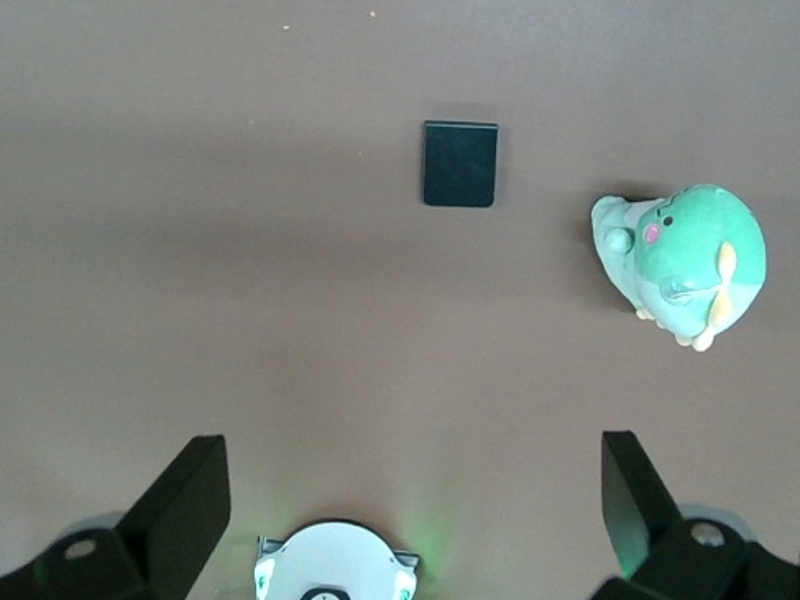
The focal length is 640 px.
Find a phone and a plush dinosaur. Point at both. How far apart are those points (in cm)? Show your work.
Phone: pixel (462, 166), depth ≈ 63.1 cm
Plush dinosaur: pixel (687, 258), depth ≈ 48.7 cm
Offset in the image plane ≈ 19.0 cm
Depth offset = 63.1 − 48.7 = 14.4 cm
Total distance = √(offset in the image plane² + depth offset²) = √(19.0² + 14.4²) = 23.8 cm
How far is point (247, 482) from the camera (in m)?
0.722
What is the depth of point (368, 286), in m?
0.669
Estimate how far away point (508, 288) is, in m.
0.673
